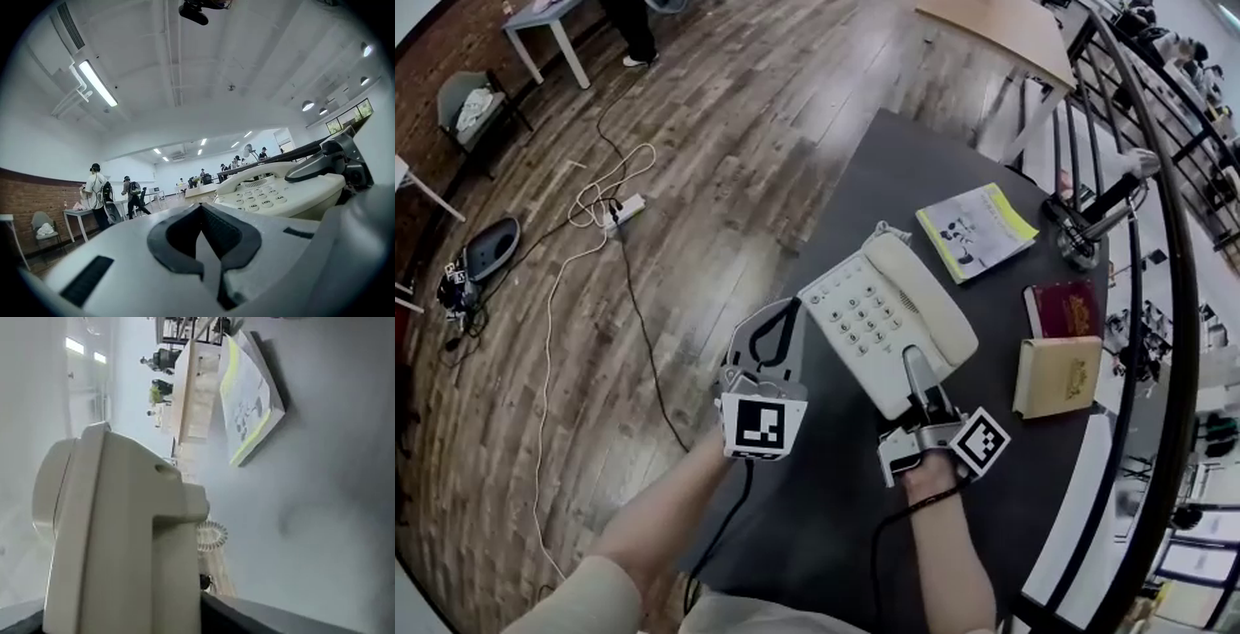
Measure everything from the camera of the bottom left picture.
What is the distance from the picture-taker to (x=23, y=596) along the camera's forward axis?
1.984 meters

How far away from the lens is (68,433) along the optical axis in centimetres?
229.1

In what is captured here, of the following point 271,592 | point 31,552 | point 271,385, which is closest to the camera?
point 271,592

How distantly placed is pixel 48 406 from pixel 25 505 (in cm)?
184.5

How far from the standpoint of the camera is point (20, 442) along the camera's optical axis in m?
2.017

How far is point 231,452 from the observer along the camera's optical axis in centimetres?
47.2

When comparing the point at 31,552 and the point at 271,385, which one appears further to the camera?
the point at 31,552

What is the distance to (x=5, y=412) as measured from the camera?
5.820ft

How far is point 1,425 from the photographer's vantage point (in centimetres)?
181.0

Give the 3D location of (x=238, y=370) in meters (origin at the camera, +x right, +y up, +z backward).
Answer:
(0.104, 0.241, -0.440)

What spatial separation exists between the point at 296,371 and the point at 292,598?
1.066 ft

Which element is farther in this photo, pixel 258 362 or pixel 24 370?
pixel 24 370

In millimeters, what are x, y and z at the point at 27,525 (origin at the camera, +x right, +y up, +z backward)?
(-3188, -899, -2586)

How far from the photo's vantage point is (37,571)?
2514mm

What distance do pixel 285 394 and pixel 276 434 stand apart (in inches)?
2.62

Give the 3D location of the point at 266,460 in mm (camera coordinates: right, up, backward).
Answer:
(127, 28, -363)

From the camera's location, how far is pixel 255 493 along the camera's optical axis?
38.8 cm

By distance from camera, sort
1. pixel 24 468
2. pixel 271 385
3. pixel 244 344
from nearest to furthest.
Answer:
1. pixel 271 385
2. pixel 244 344
3. pixel 24 468

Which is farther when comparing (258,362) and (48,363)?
(48,363)

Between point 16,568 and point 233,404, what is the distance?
394.4 centimetres

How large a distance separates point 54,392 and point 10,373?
0.724 m

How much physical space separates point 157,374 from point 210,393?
10.835 feet

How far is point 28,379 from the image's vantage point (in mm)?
1755
